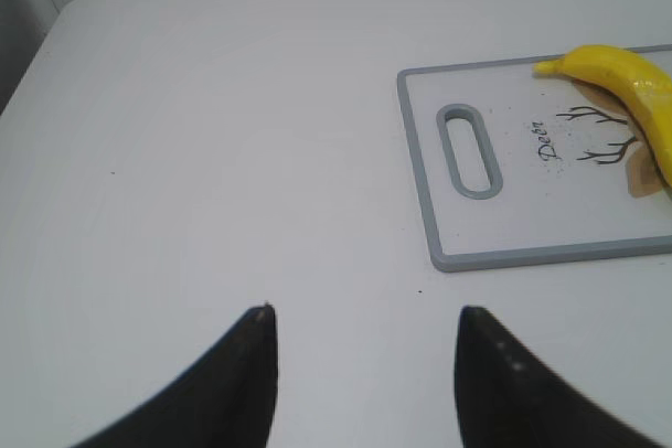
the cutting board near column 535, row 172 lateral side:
right
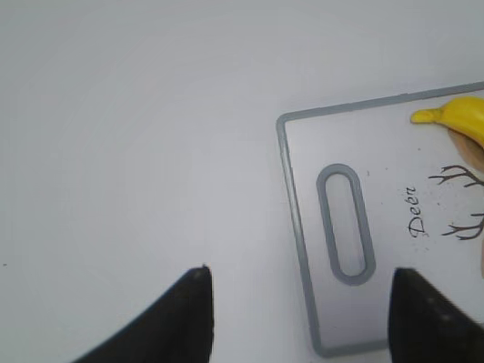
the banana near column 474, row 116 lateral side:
right
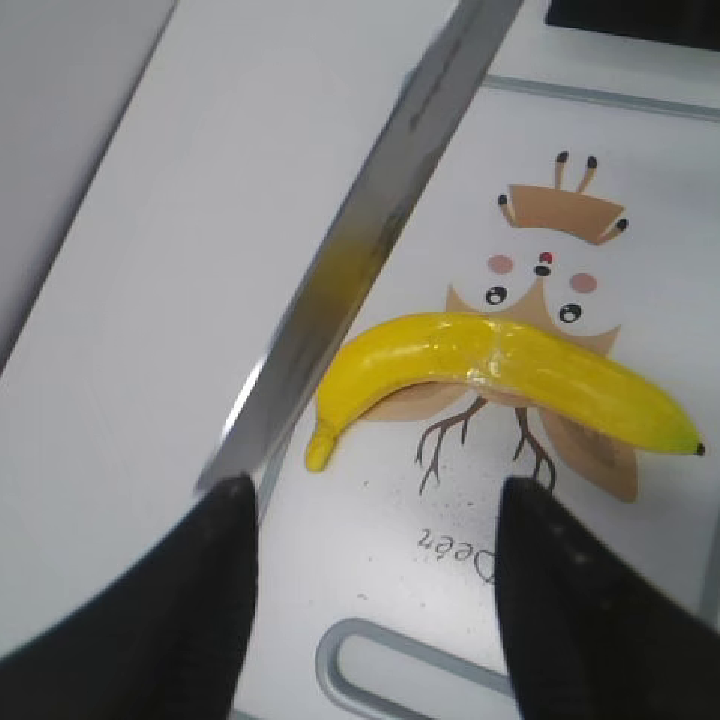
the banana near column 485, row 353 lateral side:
right
